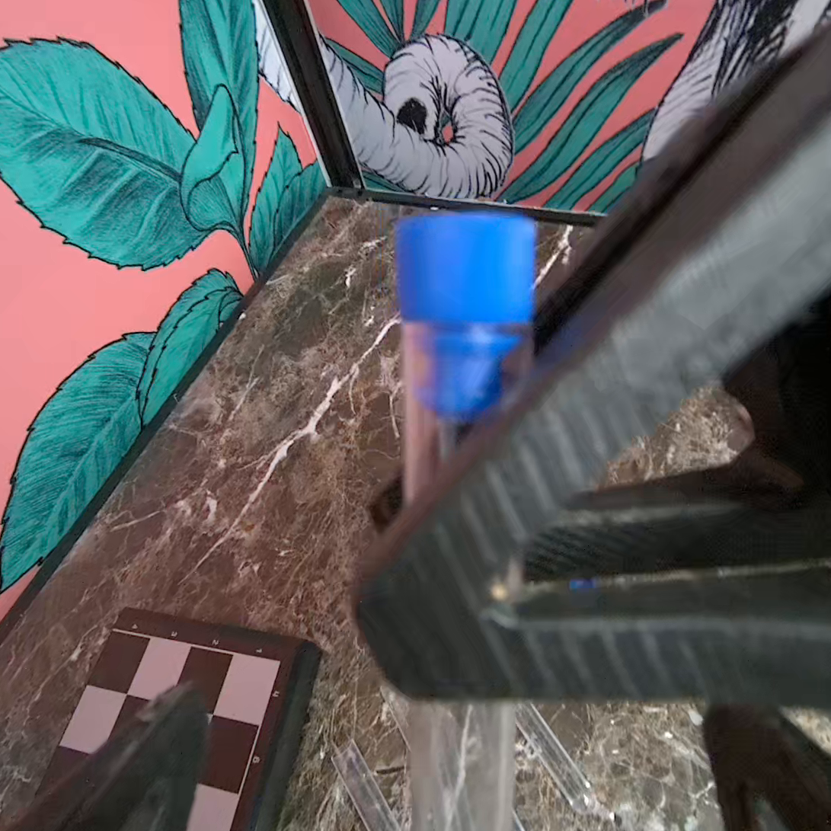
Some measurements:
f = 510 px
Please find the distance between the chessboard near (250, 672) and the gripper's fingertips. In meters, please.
Roughly 0.271 meters

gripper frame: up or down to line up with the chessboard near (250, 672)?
Down

